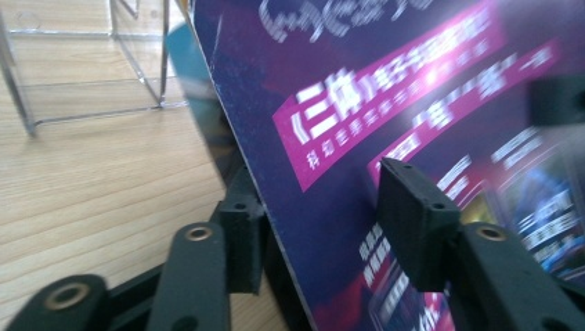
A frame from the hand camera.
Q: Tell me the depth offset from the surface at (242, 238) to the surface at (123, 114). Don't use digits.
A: thirteen centimetres
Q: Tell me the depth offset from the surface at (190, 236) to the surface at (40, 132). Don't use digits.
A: eleven centimetres
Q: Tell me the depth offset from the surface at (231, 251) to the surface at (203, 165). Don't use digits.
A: twelve centimetres
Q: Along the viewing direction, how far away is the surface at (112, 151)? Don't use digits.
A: nineteen centimetres
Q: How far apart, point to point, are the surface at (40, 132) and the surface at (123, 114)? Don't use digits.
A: five centimetres
